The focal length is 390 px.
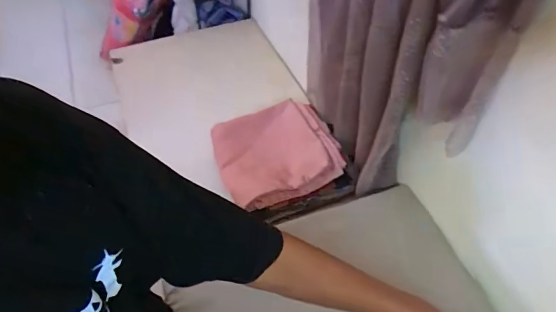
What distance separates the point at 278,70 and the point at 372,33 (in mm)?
576

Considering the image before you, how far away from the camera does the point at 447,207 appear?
2.257 feet

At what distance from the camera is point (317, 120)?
89.7 centimetres

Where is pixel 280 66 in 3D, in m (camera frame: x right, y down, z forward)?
(0.007, -0.282, 1.218)

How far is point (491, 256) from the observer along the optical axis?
0.658 m

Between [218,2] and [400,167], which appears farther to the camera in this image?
[218,2]

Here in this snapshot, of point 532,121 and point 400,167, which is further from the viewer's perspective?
point 400,167

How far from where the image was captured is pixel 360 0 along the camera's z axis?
2.085ft

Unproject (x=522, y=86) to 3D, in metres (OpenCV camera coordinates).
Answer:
(0.299, -0.085, 0.473)

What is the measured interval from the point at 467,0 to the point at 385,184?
406 mm

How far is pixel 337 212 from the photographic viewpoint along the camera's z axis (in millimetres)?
717

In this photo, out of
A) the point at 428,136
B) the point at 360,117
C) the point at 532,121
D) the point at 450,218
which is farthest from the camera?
the point at 360,117

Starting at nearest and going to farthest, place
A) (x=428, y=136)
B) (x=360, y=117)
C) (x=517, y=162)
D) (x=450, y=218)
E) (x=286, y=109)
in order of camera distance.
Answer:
(x=517, y=162) → (x=428, y=136) → (x=450, y=218) → (x=360, y=117) → (x=286, y=109)

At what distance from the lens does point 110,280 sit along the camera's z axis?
300 mm

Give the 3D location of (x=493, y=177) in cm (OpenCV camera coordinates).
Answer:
(33.7, 3.4, 60.3)

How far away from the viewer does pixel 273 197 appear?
0.797 meters

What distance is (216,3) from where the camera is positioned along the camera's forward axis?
1287 millimetres

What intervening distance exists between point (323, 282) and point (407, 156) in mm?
340

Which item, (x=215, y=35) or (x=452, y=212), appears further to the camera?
(x=215, y=35)

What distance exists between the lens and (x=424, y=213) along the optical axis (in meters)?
0.697

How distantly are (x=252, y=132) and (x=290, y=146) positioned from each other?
99 mm

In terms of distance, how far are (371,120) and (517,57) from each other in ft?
1.197

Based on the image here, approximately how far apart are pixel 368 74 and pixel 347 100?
0.300 ft
